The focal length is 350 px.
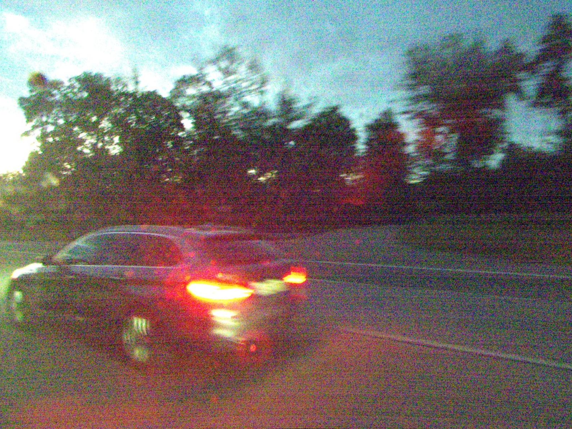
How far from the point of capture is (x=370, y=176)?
59099mm

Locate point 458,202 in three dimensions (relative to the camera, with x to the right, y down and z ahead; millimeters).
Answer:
(25944, -1740, 51494)

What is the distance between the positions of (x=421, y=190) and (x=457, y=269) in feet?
159

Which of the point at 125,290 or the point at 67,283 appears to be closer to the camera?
the point at 125,290

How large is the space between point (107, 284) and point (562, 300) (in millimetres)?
8273

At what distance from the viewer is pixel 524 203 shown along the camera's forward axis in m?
44.6

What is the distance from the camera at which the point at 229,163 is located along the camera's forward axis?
4477 cm

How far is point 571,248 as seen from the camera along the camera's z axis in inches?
582

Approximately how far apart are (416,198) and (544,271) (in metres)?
41.9

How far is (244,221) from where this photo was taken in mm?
48902

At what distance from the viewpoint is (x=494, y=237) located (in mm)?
17745

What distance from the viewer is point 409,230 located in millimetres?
24890

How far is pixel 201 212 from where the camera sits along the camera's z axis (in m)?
43.8

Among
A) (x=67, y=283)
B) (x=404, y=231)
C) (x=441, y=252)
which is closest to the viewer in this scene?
(x=67, y=283)

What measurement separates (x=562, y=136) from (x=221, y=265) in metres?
49.3

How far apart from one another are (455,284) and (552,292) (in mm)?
2106

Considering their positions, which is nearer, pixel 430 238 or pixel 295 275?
pixel 295 275

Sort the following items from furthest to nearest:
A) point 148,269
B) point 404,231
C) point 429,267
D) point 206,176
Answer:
point 206,176
point 404,231
point 429,267
point 148,269

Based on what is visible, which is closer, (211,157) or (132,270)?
(132,270)

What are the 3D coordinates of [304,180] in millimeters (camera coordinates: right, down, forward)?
(2142, -3631, 39180)

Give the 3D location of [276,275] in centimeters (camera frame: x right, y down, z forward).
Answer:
(-7, 50, 298)

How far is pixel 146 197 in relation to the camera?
48.8 metres

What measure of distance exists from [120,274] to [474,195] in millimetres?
48130
